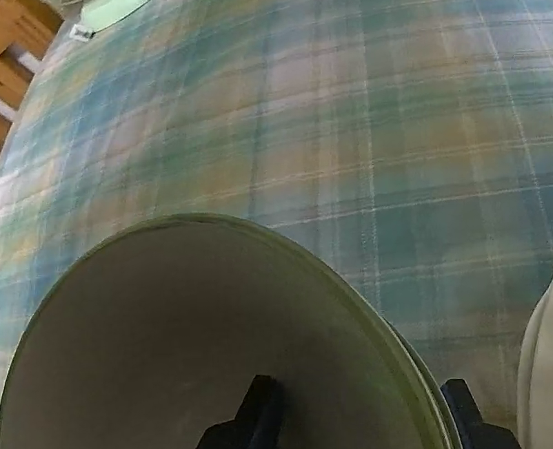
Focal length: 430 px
Estimate the real-world distance between the spot at pixel [174, 299] and the plaid table at [361, 85]. (in inches) Answer in JSON.

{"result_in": 6.4}

Which of the spot at pixel [75, 372] or the plaid table at [361, 85] is the shorter distance from the camera? Answer in JSON.

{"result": "spot at pixel [75, 372]"}

What distance separates the spot at pixel [380, 71] from the camera, in inches? Answer in JSON.

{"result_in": 8.6}

I want to know how far the spot at pixel [494, 211] is from the camera. (in inches) Answer in JSON.

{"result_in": 6.3}

Not the pixel distance, the real one: how far is the spot at pixel [380, 71] from the spot at pixel [327, 398], in inches? Answer in JSON.

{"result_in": 7.2}

